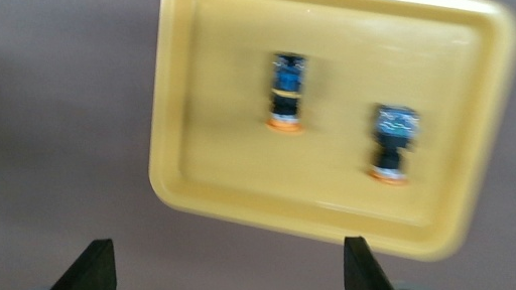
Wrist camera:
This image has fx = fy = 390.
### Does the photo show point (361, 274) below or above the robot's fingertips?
below

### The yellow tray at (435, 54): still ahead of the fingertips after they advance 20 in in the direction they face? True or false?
false

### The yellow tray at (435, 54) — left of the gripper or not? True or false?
false

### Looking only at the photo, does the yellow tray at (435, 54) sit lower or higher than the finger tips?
higher

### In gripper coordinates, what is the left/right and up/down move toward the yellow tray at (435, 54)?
7.5 in right, 3.2 in up

